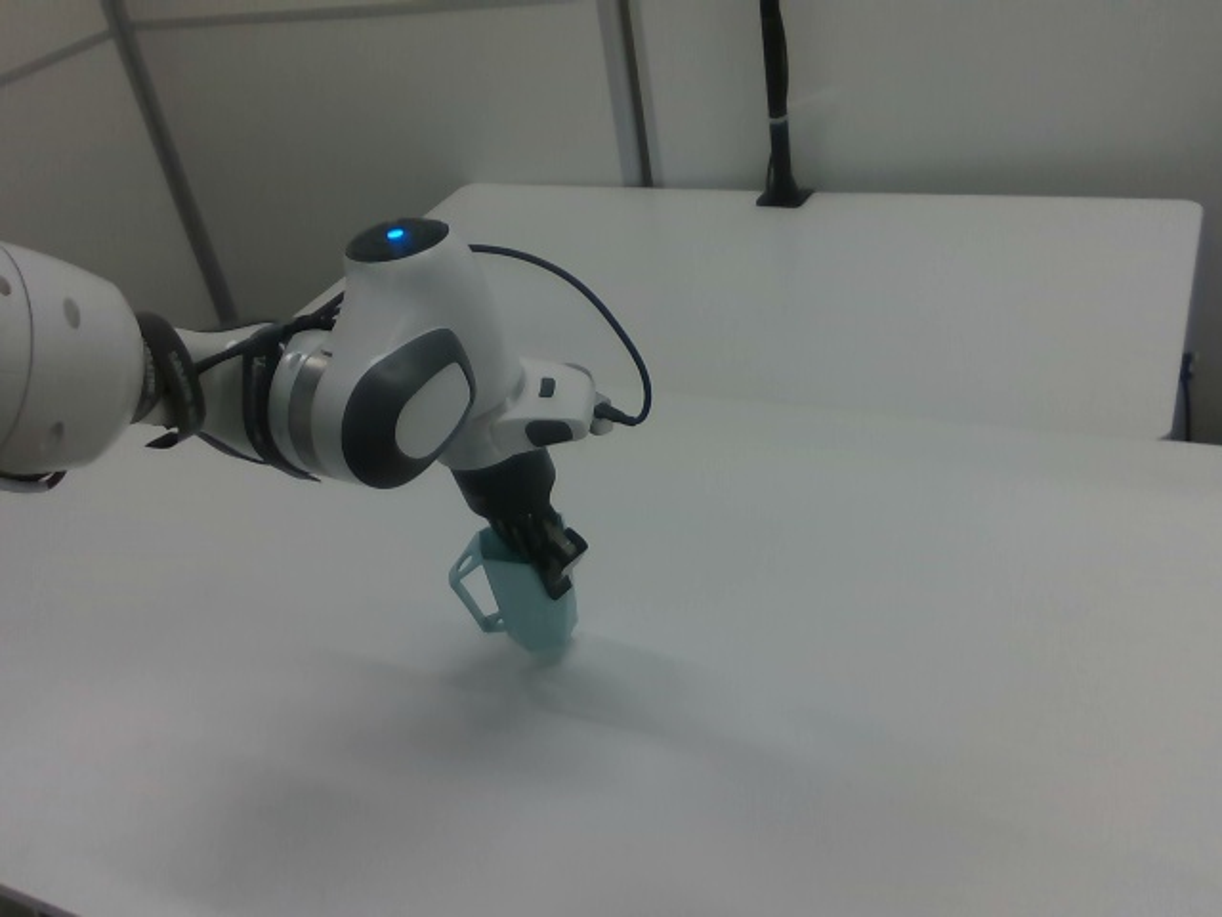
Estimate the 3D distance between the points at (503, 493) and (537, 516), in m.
0.038
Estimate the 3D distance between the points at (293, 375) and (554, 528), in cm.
25.1
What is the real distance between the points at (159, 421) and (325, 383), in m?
0.106
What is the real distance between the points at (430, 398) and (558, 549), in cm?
20.5
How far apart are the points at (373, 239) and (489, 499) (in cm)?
21.6
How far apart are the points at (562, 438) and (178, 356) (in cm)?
26.1
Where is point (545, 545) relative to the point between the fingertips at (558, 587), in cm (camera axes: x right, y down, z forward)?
-0.8, -4.0, -5.6
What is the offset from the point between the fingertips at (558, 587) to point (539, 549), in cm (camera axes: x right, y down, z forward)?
-1.3, -3.7, -5.8
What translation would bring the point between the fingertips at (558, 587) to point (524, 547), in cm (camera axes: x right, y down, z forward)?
-2.4, -3.9, -6.5
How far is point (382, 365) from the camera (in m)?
0.712
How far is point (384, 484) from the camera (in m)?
0.734
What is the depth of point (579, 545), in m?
0.892
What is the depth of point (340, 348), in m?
0.722
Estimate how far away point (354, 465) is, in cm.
71.3
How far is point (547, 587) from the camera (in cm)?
97.1
